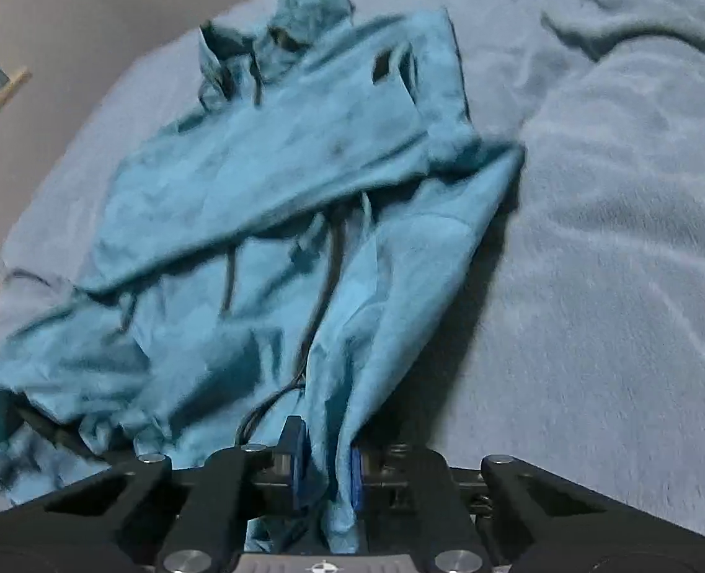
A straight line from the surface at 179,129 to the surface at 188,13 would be 1959 millimetres long.
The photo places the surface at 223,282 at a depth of 508 millimetres.
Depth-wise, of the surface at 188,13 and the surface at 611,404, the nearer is the surface at 611,404.
